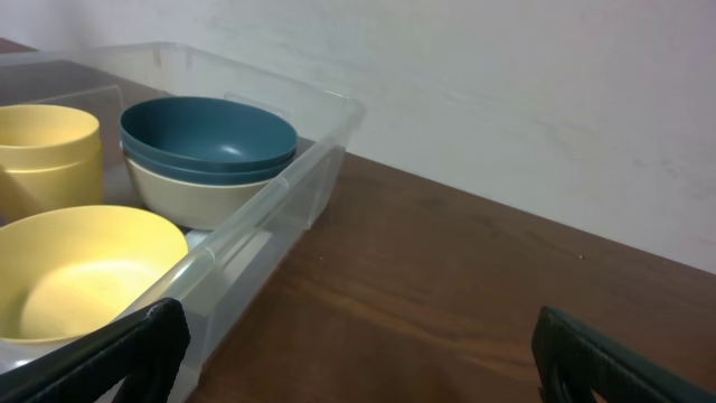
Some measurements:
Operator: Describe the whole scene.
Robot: A see-through plastic bin sits on the left of a dark brown wooden-looking surface, with yellow cups or bowls and a stack of teal and off-white bowls inside. The rest of the surface is mostly bare, and a pale wall runs behind it. Two black gripper fingers reach in from the bottom corners.
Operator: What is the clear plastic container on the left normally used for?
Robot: It is normally used for storing or carrying things.
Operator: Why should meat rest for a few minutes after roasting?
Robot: Resting helps the meat keep its juices when it is cut.
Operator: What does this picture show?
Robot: It shows a clear plastic bin holding yellow, teal and off-white dishes on a dark brown surface, with gripper fingers at the bottom.
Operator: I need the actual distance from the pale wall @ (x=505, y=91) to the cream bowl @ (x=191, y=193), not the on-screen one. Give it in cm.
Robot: 44.8 cm
